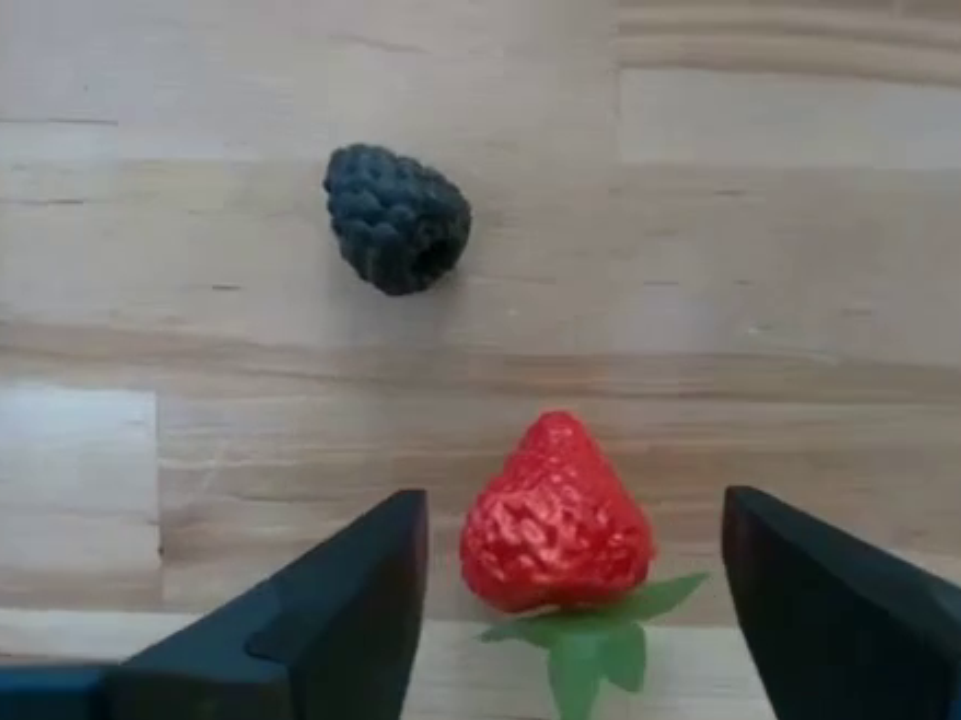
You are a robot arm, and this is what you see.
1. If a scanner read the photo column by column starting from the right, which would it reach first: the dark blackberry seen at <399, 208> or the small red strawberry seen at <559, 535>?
the small red strawberry
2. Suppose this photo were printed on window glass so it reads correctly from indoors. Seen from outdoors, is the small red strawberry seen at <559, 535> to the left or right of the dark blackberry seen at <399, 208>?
left
